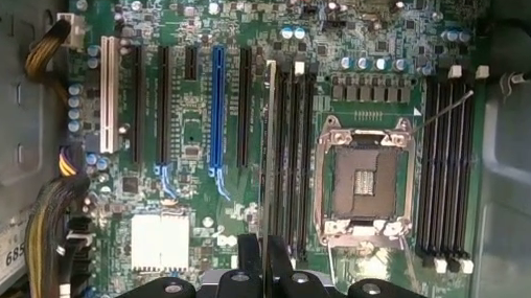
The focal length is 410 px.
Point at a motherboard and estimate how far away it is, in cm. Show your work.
Position in the image: (312, 117)
Opposite edges: (83, 147), (480, 144)
Apparent size = √((480 − 83)² + (147 − 144)²) = 397 px
Real size ≈ 30.7 cm
Distance = focal length × real size ÷ apparent size = 410 × 30.7 ÷ 397 = 31.7 cm
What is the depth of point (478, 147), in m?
0.32
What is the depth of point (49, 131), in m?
0.30
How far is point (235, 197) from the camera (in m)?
0.32
